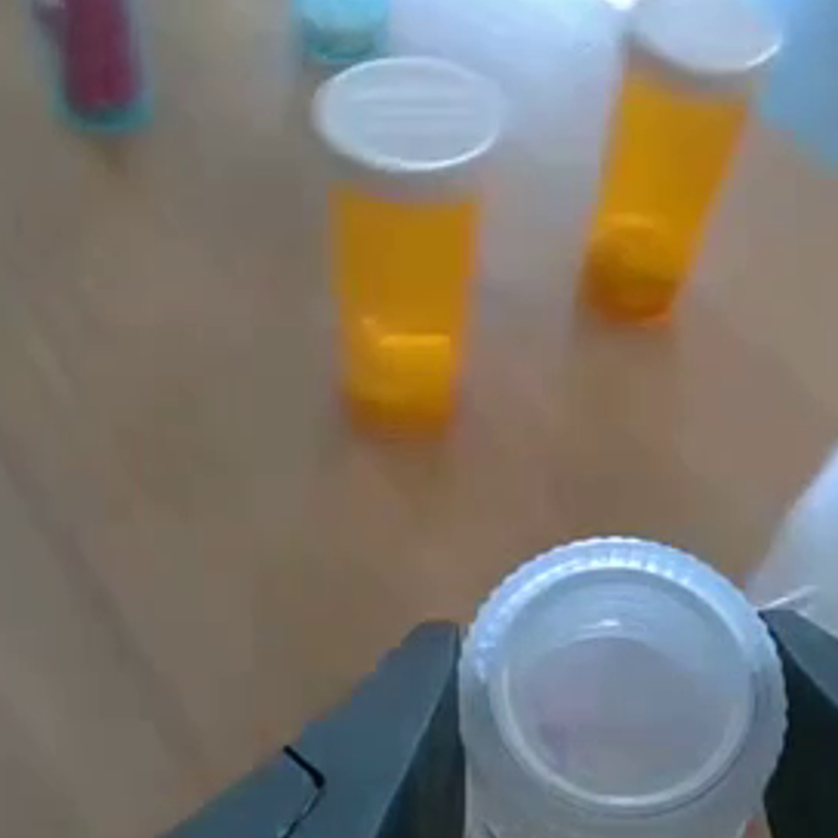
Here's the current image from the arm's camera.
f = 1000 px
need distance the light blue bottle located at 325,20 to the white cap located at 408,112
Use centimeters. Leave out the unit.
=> 11.9
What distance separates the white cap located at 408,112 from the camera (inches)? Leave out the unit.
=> 5.5
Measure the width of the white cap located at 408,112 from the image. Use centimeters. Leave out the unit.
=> 2.6
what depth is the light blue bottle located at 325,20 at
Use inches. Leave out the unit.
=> 9.4
